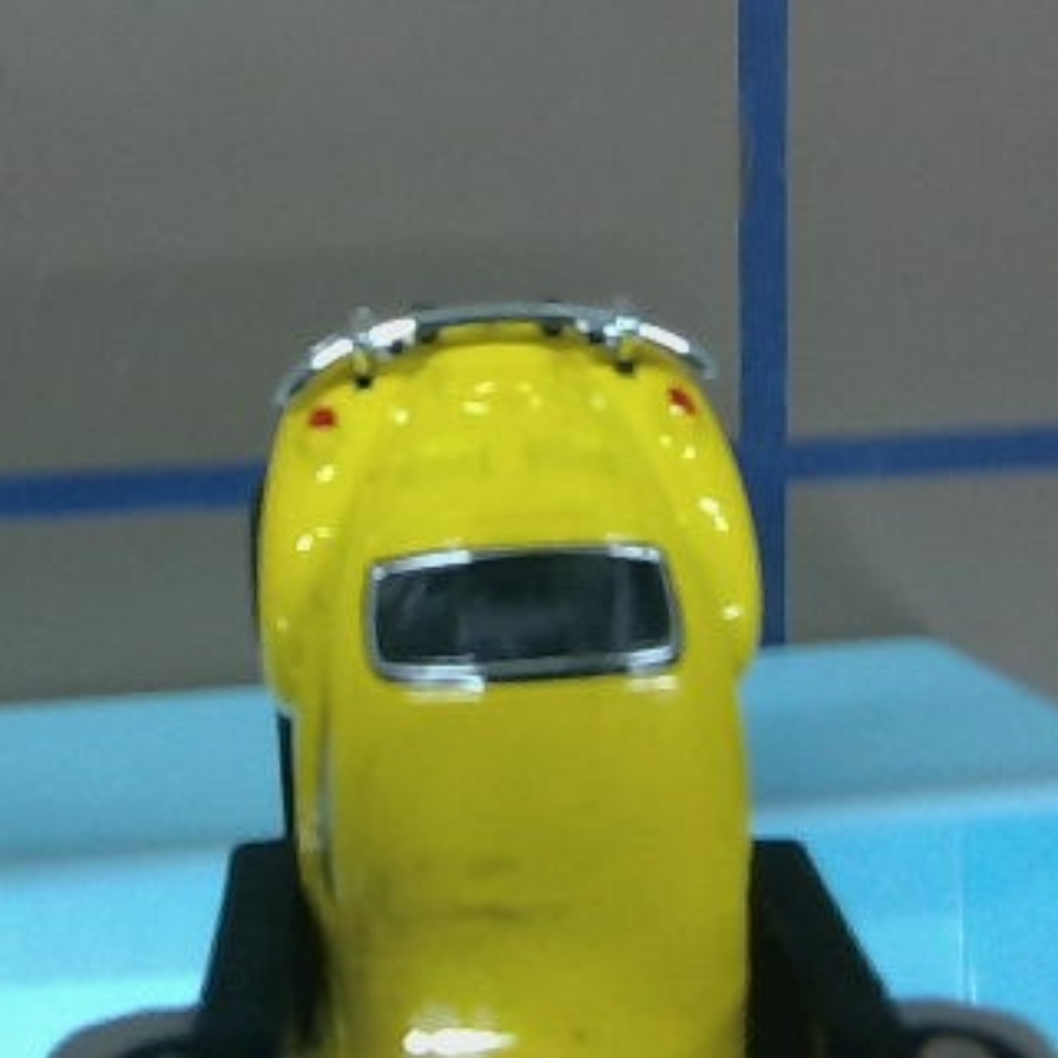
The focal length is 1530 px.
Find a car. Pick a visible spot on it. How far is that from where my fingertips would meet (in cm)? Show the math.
Where the fingertips would meet: at (514, 931), depth ~ 16.0 cm
Car: at (509, 585), depth ~ 12.5 cm
Forward = object depth - fingertip depth = 12.5 - 16.0 = -3.5 cm
Right of the fingertips ~ -0.3 cm
Down from the fingertips ~ -4.1 cm
Straight-line distance = sqrt(forward**2 + right**2 + down**2) = sqrt((-3.5)**2 + (-0.3)**2 + (-4.1)**2) = 5.4 cm
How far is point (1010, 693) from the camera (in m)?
0.301
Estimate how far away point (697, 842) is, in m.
0.125
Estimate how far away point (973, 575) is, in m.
0.335
